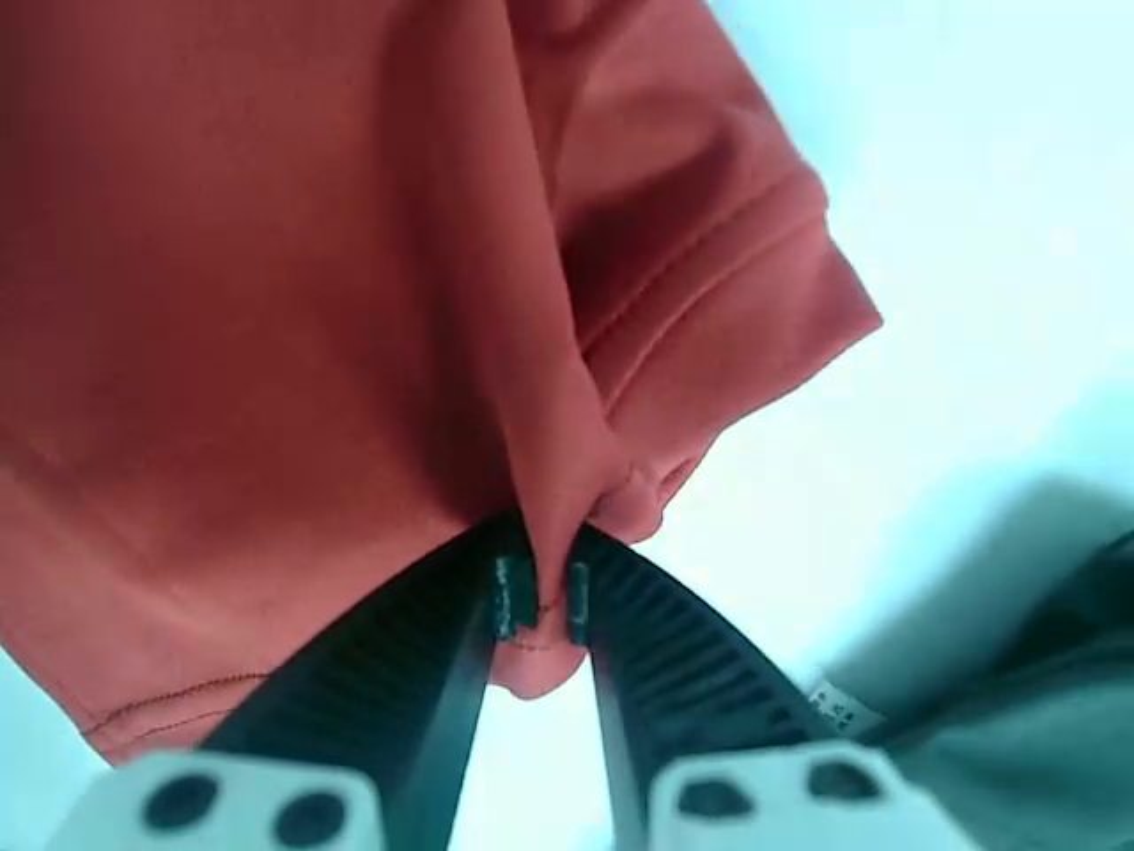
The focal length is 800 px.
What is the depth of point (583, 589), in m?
0.12
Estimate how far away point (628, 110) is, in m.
0.11
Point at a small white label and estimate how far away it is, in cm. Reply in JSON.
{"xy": [847, 713], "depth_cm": 17.3}
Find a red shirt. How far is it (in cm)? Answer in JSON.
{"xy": [367, 275], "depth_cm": 12.8}
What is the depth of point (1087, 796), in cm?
15.0
